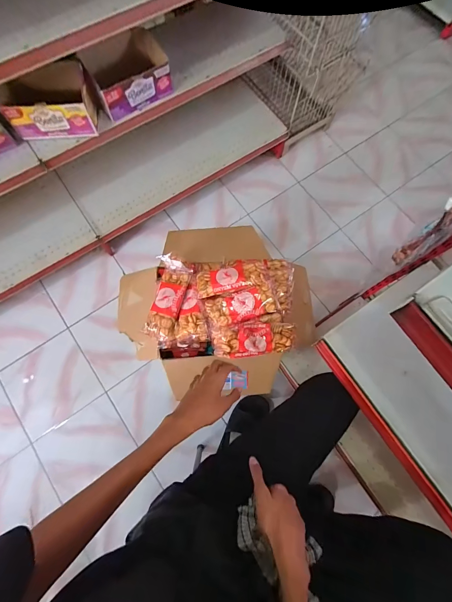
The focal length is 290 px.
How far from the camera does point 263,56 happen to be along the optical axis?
0.995m

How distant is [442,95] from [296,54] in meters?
1.033

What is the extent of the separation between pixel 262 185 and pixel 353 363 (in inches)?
36.34

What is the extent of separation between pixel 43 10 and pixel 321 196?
1.269m

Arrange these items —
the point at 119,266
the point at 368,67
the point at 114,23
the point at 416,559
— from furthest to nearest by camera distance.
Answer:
1. the point at 368,67
2. the point at 119,266
3. the point at 114,23
4. the point at 416,559

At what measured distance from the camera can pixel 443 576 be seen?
1.824 feet

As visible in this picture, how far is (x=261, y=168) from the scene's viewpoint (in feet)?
4.261

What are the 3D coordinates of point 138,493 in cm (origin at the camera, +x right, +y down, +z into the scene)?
(-28.6, 62.8, 93.4)

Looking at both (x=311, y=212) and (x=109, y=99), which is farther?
(x=311, y=212)

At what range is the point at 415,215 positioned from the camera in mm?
1283

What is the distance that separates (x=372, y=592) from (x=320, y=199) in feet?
4.819

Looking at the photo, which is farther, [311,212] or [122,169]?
[311,212]

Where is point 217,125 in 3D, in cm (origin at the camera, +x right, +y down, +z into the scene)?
(-3.6, -71.3, 116.4)

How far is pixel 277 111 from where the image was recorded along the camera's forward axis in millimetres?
1276

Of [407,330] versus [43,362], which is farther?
[43,362]

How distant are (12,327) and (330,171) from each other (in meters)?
1.583

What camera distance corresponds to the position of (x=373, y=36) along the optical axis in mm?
1549

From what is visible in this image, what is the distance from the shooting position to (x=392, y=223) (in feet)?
4.316

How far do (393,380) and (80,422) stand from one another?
40.08 inches

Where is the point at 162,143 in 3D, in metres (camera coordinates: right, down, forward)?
(-0.244, -0.604, 1.096)

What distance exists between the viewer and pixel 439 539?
0.597 m

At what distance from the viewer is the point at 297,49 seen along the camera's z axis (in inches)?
39.41

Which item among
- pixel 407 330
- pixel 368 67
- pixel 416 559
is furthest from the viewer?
pixel 368 67
